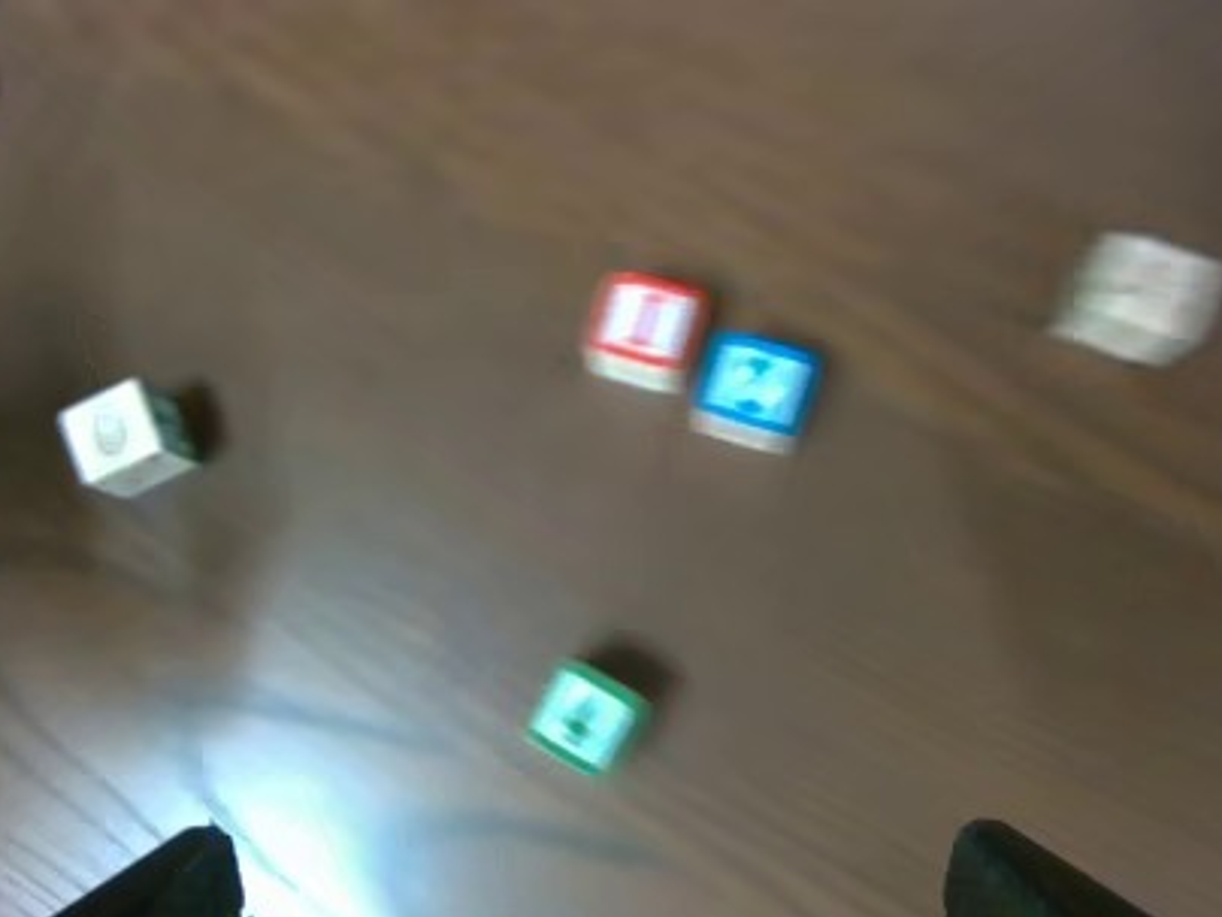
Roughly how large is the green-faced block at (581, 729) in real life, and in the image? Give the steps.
Physical size: about 3.1 cm
Opposite edges: (562, 761), (612, 678)
Apparent size = sqrt((612 - 562)^2 + (761 - 678)^2) = 97 px
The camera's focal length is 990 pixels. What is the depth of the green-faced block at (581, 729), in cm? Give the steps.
Depth = focal length * physical size / apparent size = 990 * 3.1 / 97 = 31.6 cm
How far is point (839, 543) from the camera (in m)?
0.349
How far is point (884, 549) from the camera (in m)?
0.347
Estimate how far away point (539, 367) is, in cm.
36.8
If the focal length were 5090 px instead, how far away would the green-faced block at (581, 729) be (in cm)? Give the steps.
Depth = focal length * physical size / apparent size = 5090 * 3.1 / 97 = 162.7 cm
